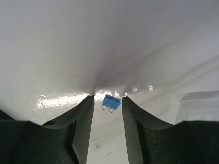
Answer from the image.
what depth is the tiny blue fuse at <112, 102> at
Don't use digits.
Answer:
six inches
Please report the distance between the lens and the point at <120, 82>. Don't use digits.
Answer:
six inches
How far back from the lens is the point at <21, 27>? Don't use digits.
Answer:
five inches
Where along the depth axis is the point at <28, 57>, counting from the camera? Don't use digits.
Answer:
five inches
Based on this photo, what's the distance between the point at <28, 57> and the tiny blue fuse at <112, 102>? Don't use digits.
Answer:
four inches
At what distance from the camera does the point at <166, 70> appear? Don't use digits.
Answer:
six inches
